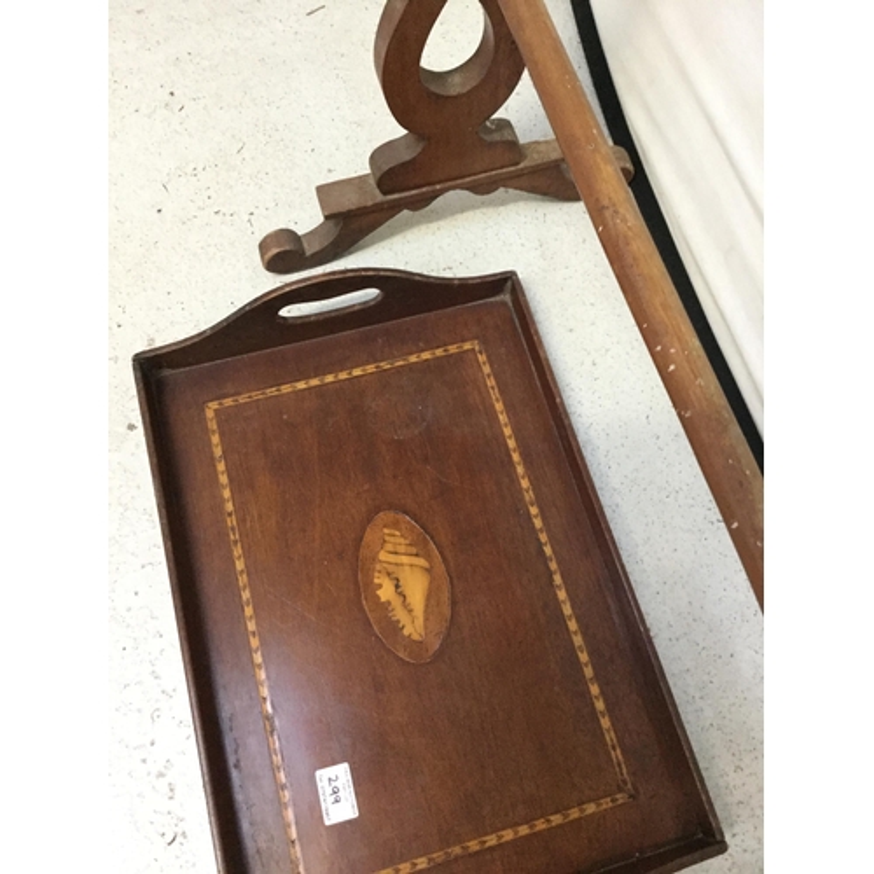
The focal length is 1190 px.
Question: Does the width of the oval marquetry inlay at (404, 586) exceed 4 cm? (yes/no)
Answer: yes

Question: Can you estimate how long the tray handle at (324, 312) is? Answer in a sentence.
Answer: My estimate is 31.1 cm.

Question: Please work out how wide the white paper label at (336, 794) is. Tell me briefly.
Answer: About 2.5 cm across.

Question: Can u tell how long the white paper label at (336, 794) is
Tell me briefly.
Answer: Looks like 3.9 cm.

